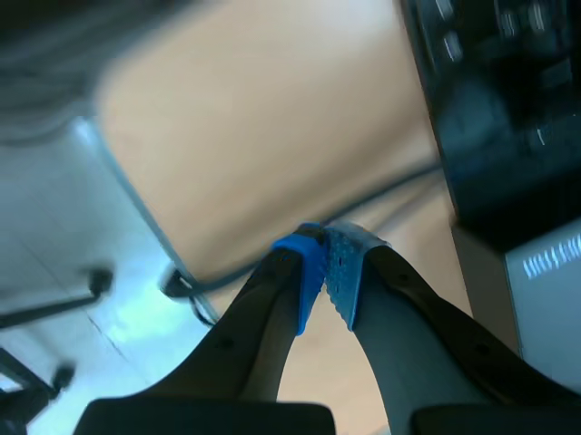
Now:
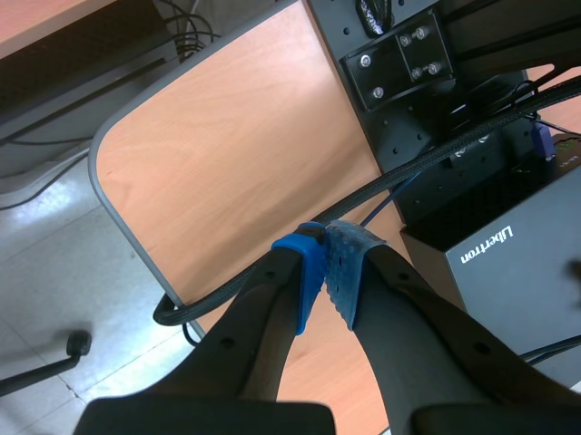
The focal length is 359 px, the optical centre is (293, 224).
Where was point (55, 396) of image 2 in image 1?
[79, 327]
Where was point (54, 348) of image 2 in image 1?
[77, 282]
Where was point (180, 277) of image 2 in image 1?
[192, 250]
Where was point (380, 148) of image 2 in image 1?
[443, 120]
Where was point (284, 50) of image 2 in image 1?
out of view
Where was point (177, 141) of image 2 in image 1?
[197, 91]
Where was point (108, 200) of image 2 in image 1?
[113, 156]
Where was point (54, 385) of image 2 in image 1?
[78, 318]
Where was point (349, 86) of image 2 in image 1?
[416, 37]
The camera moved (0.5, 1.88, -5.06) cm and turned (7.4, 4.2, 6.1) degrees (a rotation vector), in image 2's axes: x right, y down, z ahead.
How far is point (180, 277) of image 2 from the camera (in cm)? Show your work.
In image 1: (192, 250)
Lens distortion: small
Without the rotation = (192, 250) rotated by (-7.4, -4.2, -6.1) degrees = (167, 311)
Parallax in y = 311 - 277 = 34 px
Pixels from centre = 311 - 224 = 87 px
Depth = (focal length * move down - pixels from centre * move ahead) / parallax = (359 * 1.88 - 87 * (-5.06)) / 34 = (674.92 - (-440.22)) / 34 = 1115.14 / 34 = 32.8 cm
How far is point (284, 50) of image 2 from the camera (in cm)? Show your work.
In image 1: out of view, so can't triangulate
Depth: about 31.3 cm
